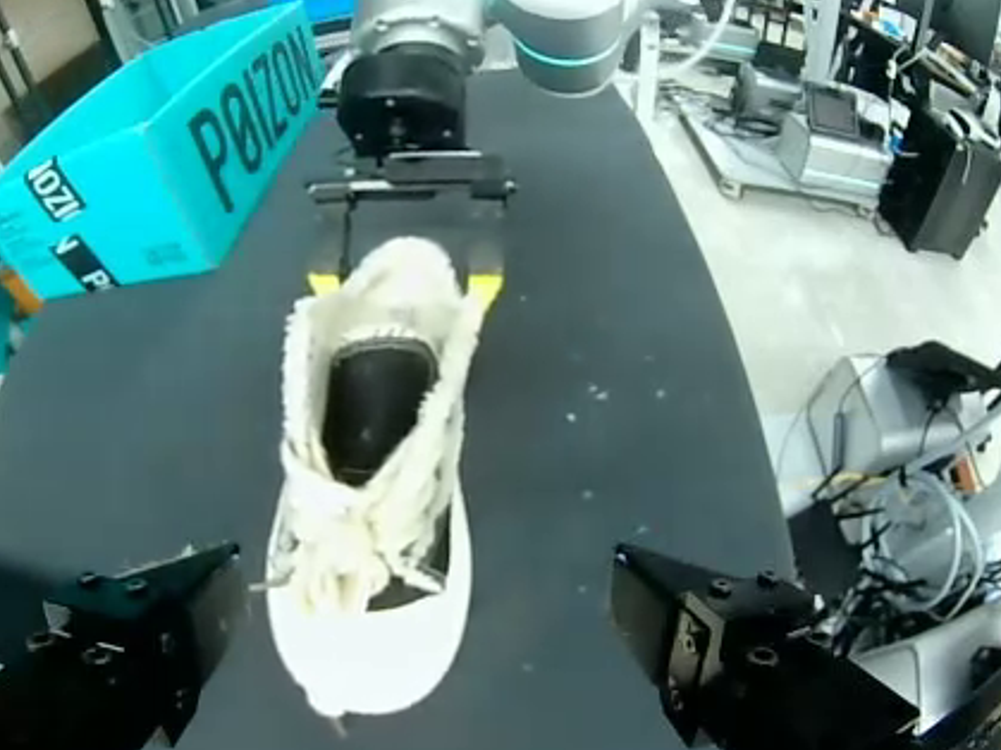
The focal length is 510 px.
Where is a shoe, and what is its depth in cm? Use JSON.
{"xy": [371, 526], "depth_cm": 18.7}
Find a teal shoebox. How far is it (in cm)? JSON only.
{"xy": [137, 187], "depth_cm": 34.3}
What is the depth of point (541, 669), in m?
0.207
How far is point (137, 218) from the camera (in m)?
0.369
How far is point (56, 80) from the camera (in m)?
2.358
